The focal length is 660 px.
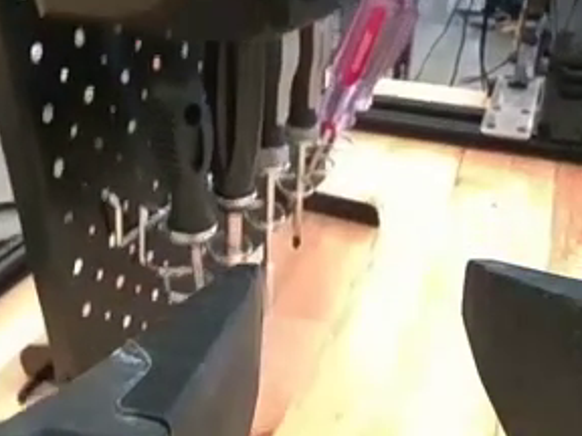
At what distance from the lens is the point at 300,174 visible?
430mm

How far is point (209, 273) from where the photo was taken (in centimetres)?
35.5

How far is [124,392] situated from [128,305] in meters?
0.300

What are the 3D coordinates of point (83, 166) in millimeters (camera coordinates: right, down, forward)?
(-93, -23, 295)

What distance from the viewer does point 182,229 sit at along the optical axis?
1.019 ft

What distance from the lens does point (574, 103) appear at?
2.106 feet

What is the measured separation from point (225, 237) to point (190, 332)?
0.941 ft

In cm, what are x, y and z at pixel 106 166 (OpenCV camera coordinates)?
(-8.6, -2.4, 30.8)

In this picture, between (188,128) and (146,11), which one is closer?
(146,11)

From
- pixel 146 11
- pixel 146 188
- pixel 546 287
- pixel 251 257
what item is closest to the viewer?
pixel 546 287

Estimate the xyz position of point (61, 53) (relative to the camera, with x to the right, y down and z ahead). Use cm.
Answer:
(-9.4, -6.8, 26.6)

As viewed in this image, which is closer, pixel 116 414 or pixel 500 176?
pixel 116 414

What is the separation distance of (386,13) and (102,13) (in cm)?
19.2

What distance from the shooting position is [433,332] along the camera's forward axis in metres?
0.440

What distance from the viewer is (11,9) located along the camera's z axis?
241mm

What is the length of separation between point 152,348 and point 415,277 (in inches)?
17.05

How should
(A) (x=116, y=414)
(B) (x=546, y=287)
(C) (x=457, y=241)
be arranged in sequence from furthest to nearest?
(C) (x=457, y=241)
(B) (x=546, y=287)
(A) (x=116, y=414)

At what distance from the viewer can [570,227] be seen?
1.815ft

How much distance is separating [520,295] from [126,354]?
5.1 centimetres

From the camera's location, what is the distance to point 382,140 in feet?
2.327

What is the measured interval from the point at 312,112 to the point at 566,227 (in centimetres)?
27.9

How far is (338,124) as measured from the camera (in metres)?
0.426

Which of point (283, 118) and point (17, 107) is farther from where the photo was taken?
point (283, 118)
